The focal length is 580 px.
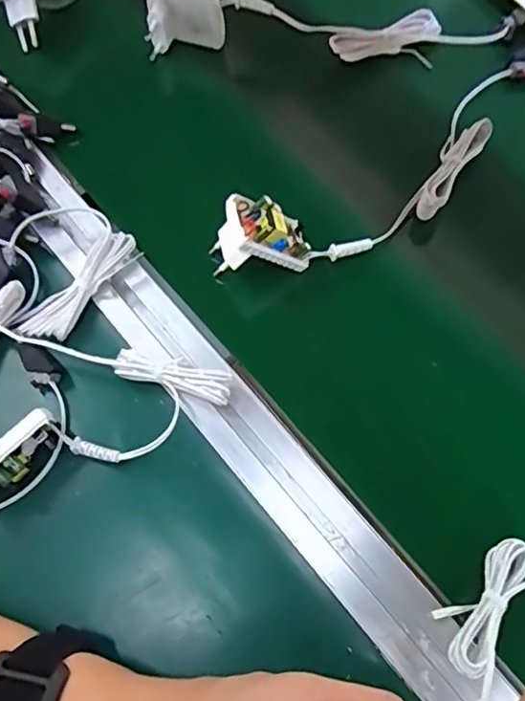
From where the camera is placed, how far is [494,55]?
0.493m

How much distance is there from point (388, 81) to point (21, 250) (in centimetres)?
32.5

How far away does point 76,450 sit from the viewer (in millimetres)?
335

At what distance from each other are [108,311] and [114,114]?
0.241m

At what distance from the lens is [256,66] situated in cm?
51.7

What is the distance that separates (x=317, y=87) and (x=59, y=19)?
0.221m

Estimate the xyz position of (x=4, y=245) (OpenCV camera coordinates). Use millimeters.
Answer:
(-166, -66, 386)

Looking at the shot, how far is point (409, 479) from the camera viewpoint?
51.2 centimetres

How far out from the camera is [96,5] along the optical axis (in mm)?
532

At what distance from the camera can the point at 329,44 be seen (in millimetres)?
483

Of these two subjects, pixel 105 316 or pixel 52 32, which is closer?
pixel 105 316

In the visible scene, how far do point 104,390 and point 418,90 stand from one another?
362mm

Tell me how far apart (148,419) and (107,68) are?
0.345 m

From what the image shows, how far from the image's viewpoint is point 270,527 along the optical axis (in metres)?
0.311

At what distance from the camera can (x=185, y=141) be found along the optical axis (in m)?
0.565

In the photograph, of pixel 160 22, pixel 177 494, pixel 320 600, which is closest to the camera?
pixel 320 600

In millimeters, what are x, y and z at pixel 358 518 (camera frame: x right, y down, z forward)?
(54, 97, 322)

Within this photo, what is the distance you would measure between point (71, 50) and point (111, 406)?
33.7cm

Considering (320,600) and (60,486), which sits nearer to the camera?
(320,600)

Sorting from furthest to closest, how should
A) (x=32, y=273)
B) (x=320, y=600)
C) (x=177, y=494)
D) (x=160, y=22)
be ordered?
(x=160, y=22), (x=32, y=273), (x=177, y=494), (x=320, y=600)

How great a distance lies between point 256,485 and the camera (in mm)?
333

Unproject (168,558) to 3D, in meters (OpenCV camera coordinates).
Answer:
(-0.053, 0.118, 0.319)

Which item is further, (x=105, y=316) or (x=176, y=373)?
(x=105, y=316)
